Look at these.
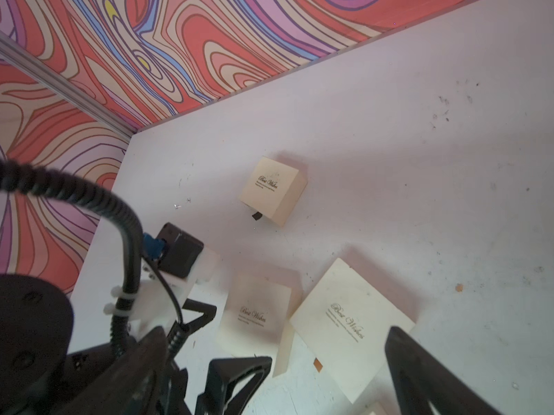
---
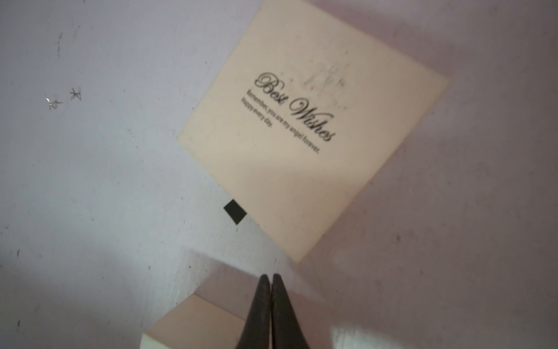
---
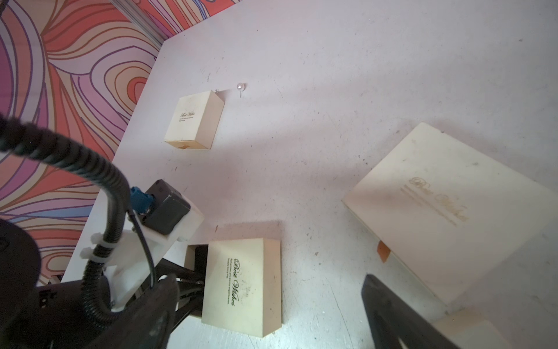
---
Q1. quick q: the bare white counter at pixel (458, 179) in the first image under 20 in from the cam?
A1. Yes.

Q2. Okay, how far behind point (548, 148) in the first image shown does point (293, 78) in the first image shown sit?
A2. Approximately 9.3 in.

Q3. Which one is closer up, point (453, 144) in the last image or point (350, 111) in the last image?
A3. Point (453, 144) in the last image.

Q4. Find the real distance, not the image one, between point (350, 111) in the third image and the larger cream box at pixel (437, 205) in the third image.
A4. Approximately 5.4 in.

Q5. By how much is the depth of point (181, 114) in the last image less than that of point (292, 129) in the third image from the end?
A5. 2.4 in.

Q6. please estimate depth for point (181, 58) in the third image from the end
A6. Approximately 21.1 in.

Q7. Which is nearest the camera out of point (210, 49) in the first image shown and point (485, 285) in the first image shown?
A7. Point (485, 285) in the first image shown.

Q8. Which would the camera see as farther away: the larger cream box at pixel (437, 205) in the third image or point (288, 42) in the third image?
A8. Point (288, 42) in the third image.

